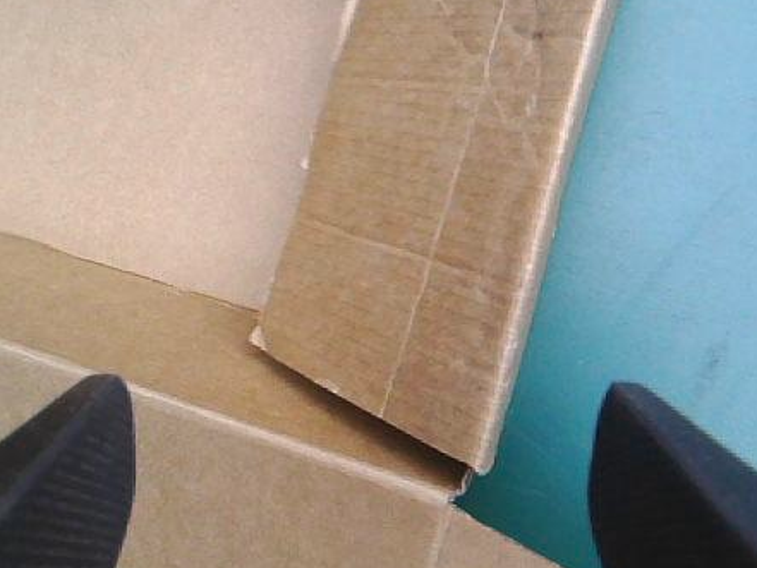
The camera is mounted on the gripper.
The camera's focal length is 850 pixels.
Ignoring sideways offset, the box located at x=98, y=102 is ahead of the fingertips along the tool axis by 24 cm.
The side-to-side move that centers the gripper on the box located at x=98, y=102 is 11 cm left.
